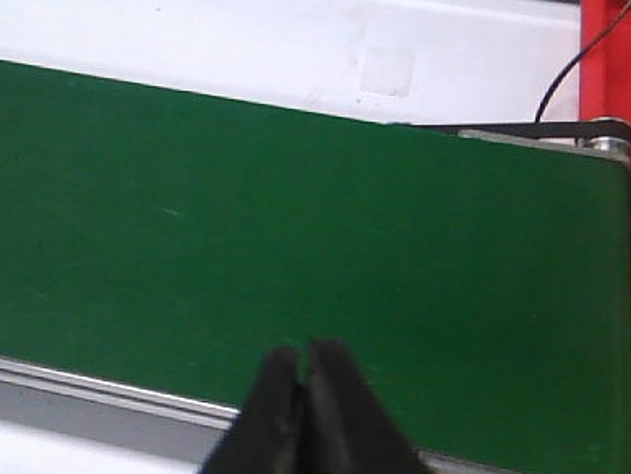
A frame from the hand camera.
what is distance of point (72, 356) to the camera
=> 30.4 centimeters.
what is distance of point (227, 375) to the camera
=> 30.1 centimeters.
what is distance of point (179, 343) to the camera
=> 30.7 centimeters.
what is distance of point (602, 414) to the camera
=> 29.4 centimeters.
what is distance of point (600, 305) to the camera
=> 31.8 centimeters.
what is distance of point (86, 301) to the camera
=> 31.7 centimeters.
